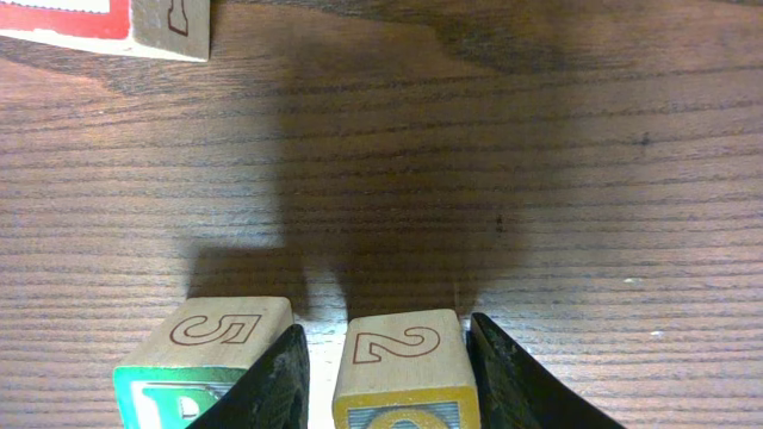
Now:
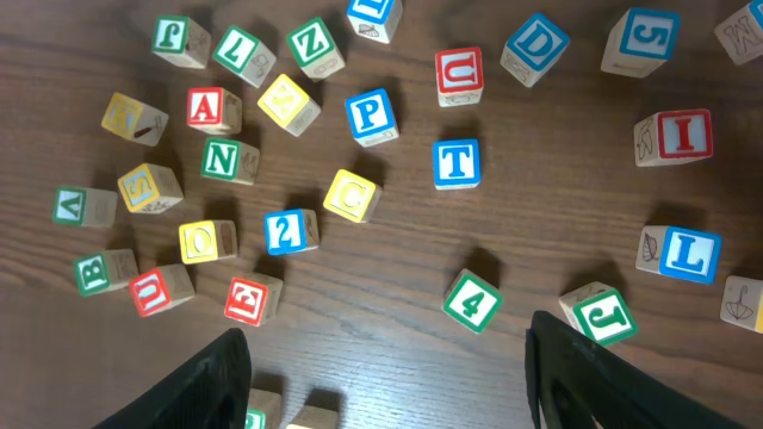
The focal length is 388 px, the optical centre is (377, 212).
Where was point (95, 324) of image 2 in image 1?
out of view
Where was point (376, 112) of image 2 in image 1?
out of view
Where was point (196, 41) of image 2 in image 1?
out of view
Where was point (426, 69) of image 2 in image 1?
out of view
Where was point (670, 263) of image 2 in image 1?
out of view
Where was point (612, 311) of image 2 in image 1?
out of view
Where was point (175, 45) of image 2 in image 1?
out of view
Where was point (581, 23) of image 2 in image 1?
out of view
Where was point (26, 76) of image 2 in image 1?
out of view
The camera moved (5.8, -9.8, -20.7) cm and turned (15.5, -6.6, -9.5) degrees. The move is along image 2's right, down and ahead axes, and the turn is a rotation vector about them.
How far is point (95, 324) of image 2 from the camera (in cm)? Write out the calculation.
Match in image 1: out of view, so can't triangulate
Depth by eye ≈ 33.8 cm
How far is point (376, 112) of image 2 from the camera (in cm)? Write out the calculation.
Match in image 1: out of view, so can't triangulate
Depth by eye ≈ 26.9 cm
